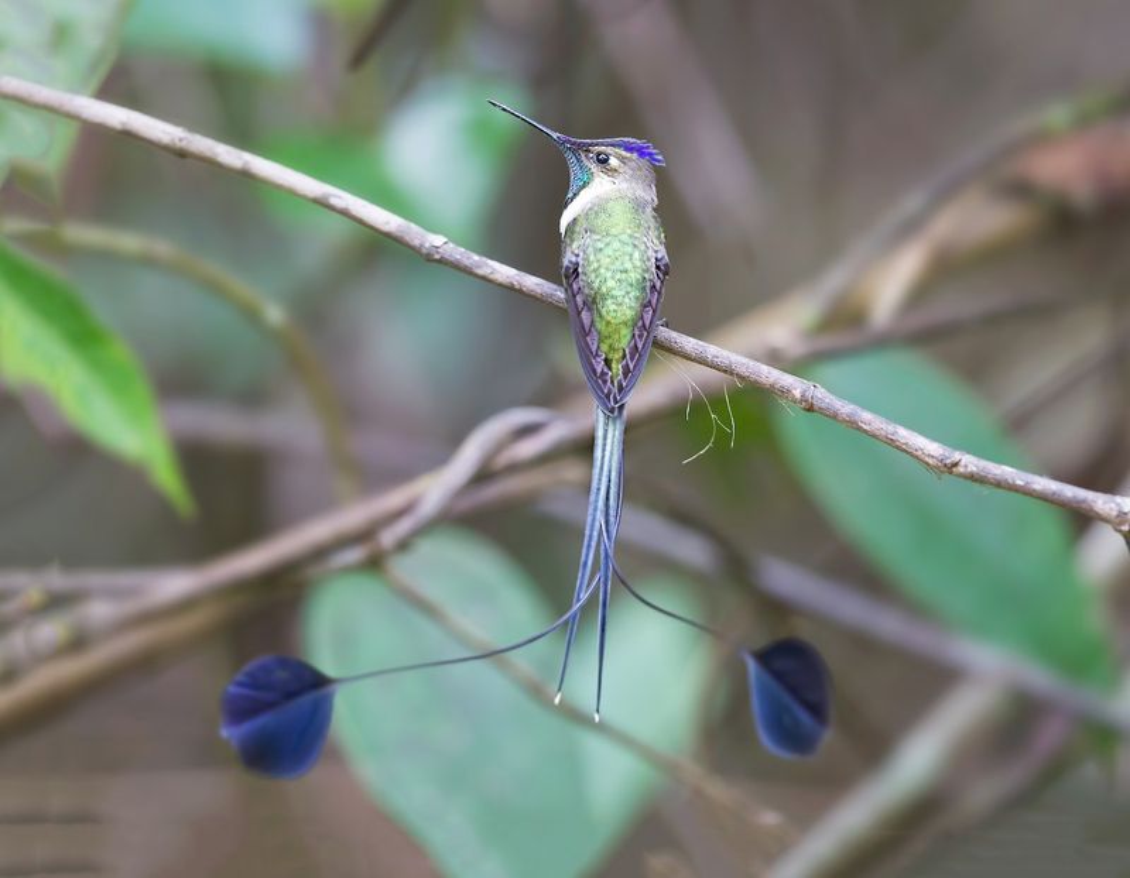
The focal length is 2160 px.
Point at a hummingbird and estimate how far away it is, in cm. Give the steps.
Position in the image: (610, 371)
Opposite edges: (300, 772), (661, 157)
Size in the image = √((661 − 300)² + (772 − 157)²) = 713 px
True size ≈ 13.3 cm
Distance from the camera = focal length × true size / size in the image = 2160 × 13.3 / 713 = 40.3 cm
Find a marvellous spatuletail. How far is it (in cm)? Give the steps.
Position in the image: (609, 321)
Opposite edges: (596, 719), (613, 139)
Size in the image = √((613 − 596)² + (719 − 139)²) = 580 px
True size ≈ 10.7 cm
Distance from the camera = focal length × true size / size in the image = 2160 × 10.7 / 580 = 39.8 cm
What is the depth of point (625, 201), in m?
0.418
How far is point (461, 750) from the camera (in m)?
0.558
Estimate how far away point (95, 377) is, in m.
0.476
